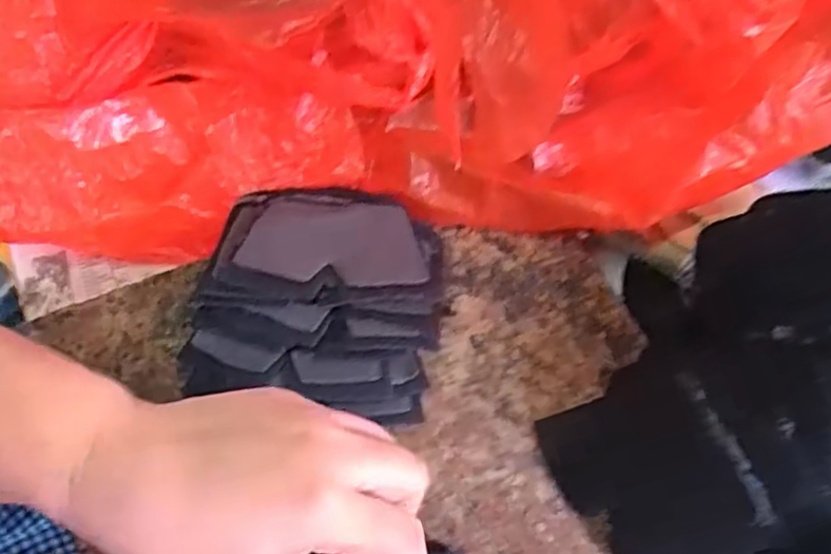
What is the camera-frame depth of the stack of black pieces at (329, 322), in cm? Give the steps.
Edges: (192, 307), (445, 307)
Real size across the view ≈ 12.6 cm
Size in pixels = 445 - 192 = 253 px
Focal length ≈ 720 px
Distance from the camera = focal length * real size / size in pixels = 720 * 12.6 / 253 = 35.9 cm
